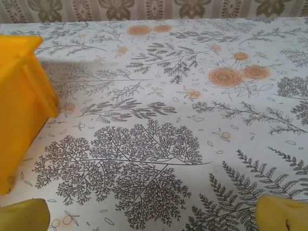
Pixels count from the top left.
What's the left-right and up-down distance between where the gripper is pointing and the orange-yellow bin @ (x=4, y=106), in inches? left by 4.5 and up by 0.7
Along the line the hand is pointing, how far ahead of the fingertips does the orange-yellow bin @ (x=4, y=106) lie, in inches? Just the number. 3.3
